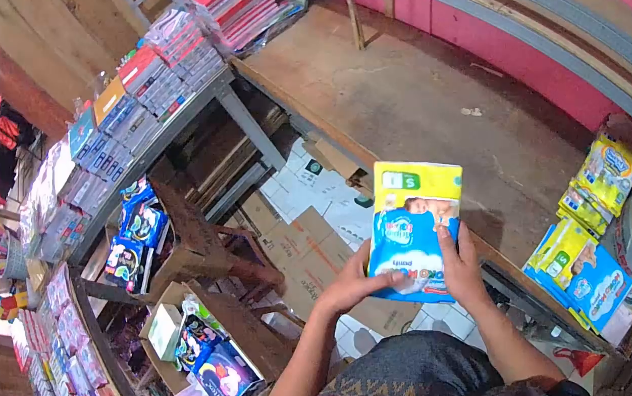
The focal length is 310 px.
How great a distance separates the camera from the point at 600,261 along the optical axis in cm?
42.0

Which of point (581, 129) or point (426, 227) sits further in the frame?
point (581, 129)

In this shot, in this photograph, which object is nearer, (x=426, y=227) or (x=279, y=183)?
(x=426, y=227)

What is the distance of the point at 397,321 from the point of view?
132.7cm

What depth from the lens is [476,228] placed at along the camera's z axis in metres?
0.682

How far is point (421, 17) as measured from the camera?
0.863 metres

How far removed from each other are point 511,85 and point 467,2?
511 mm

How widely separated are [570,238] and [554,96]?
0.497 m

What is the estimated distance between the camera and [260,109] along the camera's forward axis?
1381mm

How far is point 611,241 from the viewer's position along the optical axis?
44.1 cm

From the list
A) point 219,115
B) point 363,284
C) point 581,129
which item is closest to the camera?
point 363,284

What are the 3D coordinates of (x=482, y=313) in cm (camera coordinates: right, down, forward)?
(23.3, 17.2, 37.9)

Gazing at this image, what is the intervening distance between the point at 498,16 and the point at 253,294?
145.5cm

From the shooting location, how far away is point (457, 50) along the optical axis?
0.836 metres

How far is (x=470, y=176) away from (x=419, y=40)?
0.505 meters

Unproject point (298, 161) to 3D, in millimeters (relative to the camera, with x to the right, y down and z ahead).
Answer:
(-101, -208, 1762)

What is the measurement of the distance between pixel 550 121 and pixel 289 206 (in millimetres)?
1304

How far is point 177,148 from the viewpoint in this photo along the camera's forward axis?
162.0cm

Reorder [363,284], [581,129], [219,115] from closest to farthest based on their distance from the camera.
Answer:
1. [363,284]
2. [581,129]
3. [219,115]

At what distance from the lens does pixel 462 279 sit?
39.1 centimetres

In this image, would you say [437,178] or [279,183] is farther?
[279,183]

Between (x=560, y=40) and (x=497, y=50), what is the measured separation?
1.793ft

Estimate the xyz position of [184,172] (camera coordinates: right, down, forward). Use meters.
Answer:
(-0.789, -0.137, 1.731)
